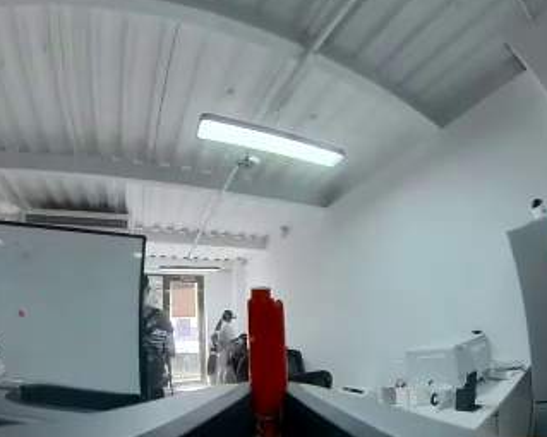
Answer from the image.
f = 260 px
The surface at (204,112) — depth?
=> 2.0 m
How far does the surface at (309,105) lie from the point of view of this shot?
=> 2.1 m
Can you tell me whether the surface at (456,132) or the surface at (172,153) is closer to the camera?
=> The surface at (456,132)
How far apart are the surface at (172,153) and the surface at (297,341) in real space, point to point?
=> 3.0 m
